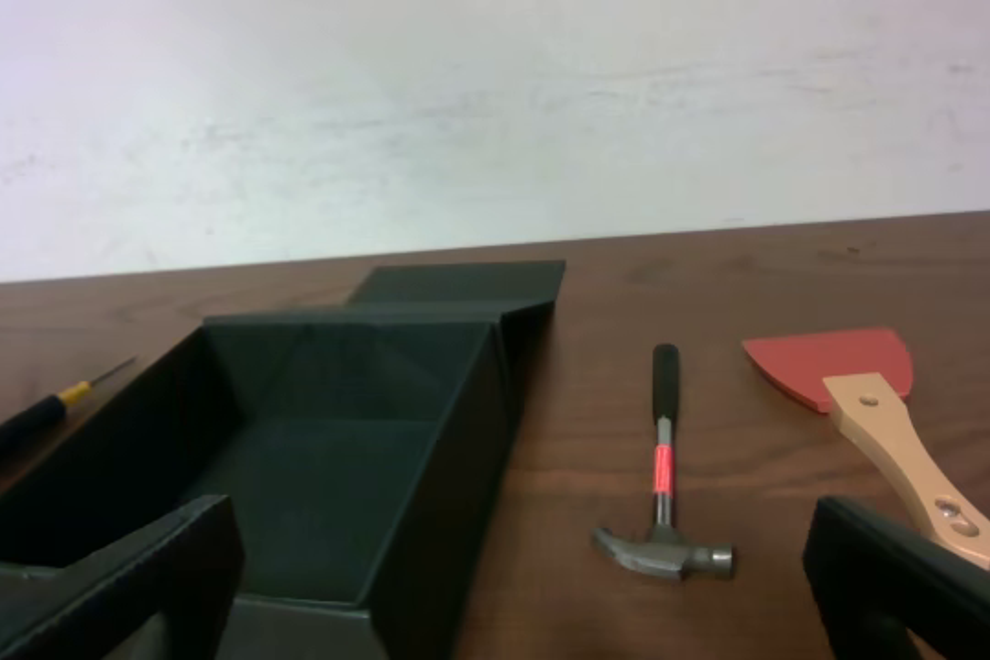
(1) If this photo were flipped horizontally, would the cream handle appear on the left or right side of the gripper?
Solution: left
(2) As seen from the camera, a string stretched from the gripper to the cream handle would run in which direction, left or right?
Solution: right
